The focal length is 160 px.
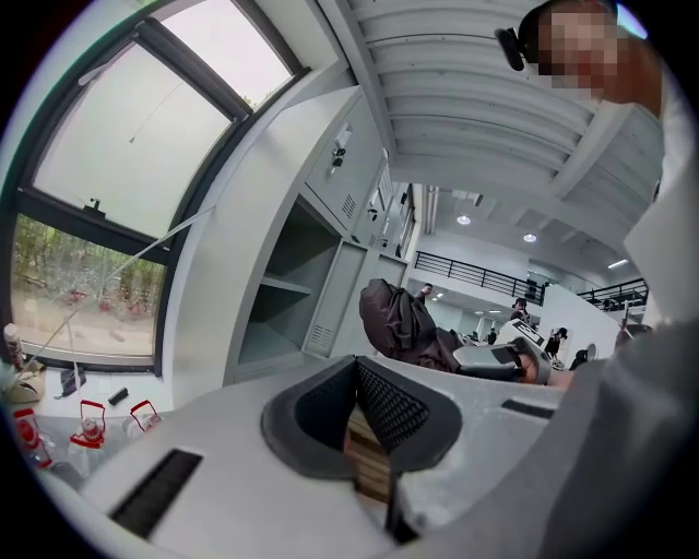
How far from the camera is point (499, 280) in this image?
4958mm

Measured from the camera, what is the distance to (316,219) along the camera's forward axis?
18.23 inches

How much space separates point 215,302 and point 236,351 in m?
0.130

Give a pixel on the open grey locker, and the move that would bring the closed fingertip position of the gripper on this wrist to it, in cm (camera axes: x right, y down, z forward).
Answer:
(281,310), offset (-28.6, 8.3, 50.4)

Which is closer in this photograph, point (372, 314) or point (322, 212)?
point (372, 314)

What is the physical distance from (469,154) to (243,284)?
2.150m

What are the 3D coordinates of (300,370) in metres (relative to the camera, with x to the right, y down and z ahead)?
(-0.029, 0.053, 0.083)

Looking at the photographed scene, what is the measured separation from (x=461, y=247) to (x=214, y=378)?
23.018ft

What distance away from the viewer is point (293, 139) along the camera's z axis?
1.245ft

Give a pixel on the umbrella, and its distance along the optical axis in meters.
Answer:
(401, 322), 0.187 meters

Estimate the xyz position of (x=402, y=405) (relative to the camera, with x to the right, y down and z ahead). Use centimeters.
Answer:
(2.4, 6.1, 6.4)

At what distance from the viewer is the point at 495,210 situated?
159.78 inches

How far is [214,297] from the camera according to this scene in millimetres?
339

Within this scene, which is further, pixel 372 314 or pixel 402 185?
pixel 402 185

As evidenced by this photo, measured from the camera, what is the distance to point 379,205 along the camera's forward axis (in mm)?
745

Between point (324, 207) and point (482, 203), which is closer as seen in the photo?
point (324, 207)

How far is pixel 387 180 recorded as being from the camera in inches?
28.91

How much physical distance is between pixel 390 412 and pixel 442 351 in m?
0.109

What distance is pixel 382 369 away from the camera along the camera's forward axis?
87 millimetres
